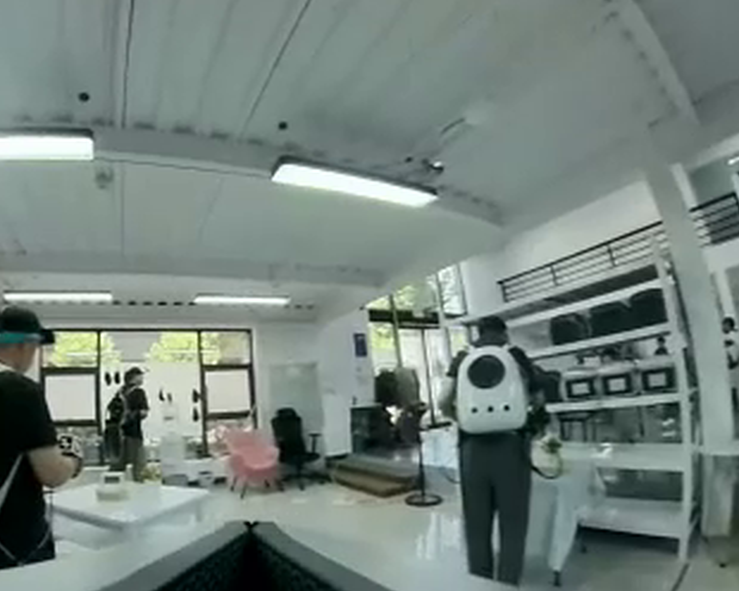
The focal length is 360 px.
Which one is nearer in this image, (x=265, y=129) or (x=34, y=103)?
(x=34, y=103)

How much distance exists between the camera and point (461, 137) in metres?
2.55

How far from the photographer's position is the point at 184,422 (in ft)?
13.66

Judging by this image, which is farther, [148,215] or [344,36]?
[148,215]

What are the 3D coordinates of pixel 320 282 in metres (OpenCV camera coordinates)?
(-0.593, -0.170, 4.481)

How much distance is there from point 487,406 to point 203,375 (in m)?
3.98

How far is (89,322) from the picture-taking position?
3696 millimetres

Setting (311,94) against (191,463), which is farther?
(191,463)

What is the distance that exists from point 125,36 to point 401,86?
1.47m

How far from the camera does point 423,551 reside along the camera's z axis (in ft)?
7.97

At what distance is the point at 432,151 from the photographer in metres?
2.67

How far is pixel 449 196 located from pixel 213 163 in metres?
2.06

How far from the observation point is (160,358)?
13.718ft

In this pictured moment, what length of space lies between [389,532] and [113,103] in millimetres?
3769

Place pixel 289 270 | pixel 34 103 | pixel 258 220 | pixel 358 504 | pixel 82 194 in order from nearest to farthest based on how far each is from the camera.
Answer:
1. pixel 34 103
2. pixel 82 194
3. pixel 258 220
4. pixel 358 504
5. pixel 289 270

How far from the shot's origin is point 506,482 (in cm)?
171.5

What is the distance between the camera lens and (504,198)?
353.0 centimetres

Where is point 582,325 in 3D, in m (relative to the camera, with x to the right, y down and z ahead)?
(1.593, 0.181, 2.672)

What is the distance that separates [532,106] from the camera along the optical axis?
91.67 inches

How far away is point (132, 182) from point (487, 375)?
8.442 feet

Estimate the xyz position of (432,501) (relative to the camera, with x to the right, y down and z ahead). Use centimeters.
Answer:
(77.9, 215.5, 359.5)

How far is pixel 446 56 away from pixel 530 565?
298.2 cm

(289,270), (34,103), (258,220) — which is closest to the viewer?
(34,103)
